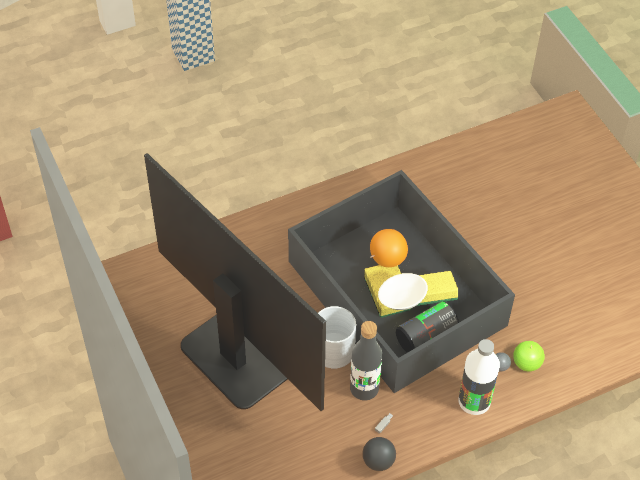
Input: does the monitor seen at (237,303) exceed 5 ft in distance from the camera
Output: Yes
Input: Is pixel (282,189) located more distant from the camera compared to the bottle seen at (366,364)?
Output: Yes
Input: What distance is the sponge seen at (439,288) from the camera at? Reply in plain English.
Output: Approximately 8.9 ft.
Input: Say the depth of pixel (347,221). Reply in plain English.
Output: The depth is 9.4 ft.
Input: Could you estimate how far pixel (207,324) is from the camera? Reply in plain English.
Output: Estimated at 9.0 ft.
